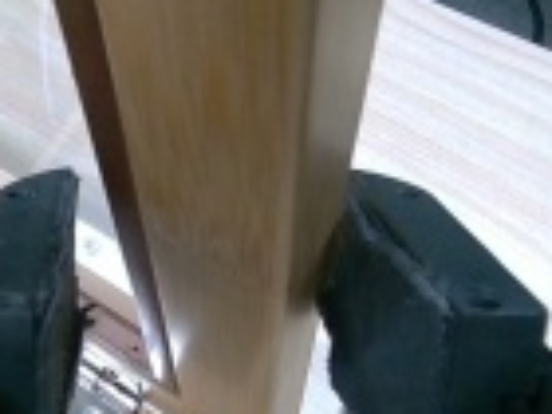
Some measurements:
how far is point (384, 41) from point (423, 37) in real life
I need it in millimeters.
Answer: 17 mm
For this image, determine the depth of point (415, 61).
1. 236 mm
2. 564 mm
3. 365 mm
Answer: 3
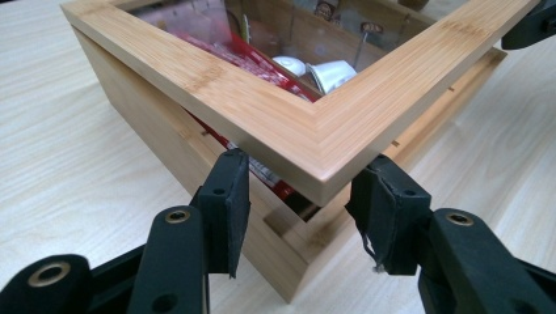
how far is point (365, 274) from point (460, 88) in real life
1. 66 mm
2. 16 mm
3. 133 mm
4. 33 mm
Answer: 3
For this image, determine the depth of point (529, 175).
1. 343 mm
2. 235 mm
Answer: 2
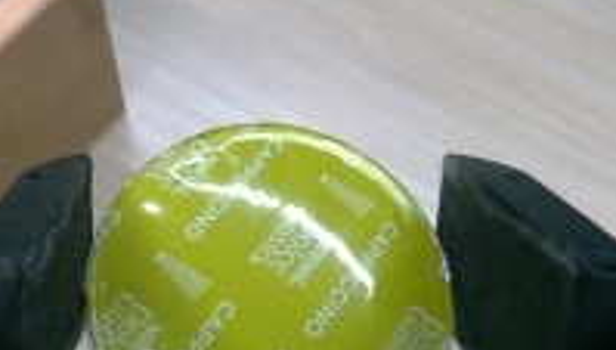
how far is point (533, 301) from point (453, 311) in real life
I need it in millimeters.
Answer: 19 mm
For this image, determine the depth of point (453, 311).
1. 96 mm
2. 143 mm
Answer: 1
